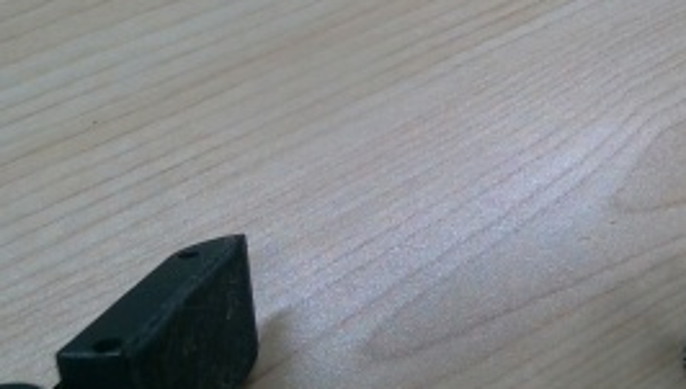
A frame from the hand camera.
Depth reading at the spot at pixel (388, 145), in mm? 126 mm
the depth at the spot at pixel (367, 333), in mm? 103 mm
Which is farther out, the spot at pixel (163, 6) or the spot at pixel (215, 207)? the spot at pixel (163, 6)
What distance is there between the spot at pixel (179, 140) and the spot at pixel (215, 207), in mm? 21 mm
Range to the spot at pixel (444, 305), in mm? 104 mm
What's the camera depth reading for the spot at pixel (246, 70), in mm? 143 mm
